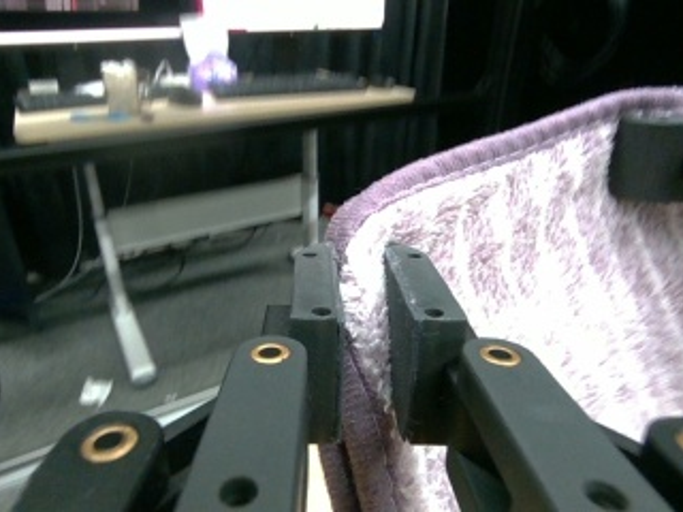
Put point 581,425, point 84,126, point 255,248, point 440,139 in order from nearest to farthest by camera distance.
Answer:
point 581,425 < point 84,126 < point 440,139 < point 255,248

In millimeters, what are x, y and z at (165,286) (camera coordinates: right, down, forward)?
(-677, 119, 1740)

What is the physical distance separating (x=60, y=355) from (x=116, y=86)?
0.881 metres

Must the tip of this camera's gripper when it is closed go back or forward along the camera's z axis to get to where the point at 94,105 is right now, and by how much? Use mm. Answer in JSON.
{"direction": "forward", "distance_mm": 985}

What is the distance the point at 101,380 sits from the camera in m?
1.303

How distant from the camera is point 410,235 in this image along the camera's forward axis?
12.8cm

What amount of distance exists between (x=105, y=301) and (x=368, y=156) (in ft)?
4.619

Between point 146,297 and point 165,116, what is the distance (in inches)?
34.32

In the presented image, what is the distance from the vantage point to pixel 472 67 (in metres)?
1.336

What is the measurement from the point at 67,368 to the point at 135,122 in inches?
32.50

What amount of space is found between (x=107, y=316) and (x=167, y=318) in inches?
8.36

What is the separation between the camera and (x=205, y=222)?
1.612 meters

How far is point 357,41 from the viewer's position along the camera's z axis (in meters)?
2.103

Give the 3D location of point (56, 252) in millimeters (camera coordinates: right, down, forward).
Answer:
(-1078, -12, 1680)

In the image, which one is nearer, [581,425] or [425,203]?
[581,425]

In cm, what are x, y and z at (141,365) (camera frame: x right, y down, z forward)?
(-57.6, 31.7, 130.0)

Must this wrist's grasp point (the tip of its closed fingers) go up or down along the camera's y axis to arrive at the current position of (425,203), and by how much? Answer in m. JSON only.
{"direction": "up", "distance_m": 0.023}

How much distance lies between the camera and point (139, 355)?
1340 millimetres

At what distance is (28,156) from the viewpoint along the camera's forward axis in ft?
2.430

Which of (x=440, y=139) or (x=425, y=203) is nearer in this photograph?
(x=425, y=203)

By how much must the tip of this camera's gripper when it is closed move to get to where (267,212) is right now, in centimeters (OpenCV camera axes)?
(-28.1, -17.2, 161.9)

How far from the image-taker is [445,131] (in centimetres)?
140.8

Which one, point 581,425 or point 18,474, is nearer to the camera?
point 581,425

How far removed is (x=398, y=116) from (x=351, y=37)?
44.86 inches

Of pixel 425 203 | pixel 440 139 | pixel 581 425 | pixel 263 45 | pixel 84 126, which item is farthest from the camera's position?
pixel 263 45

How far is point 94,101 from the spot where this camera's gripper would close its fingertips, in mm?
1243

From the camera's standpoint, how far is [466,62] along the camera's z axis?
1.323 meters
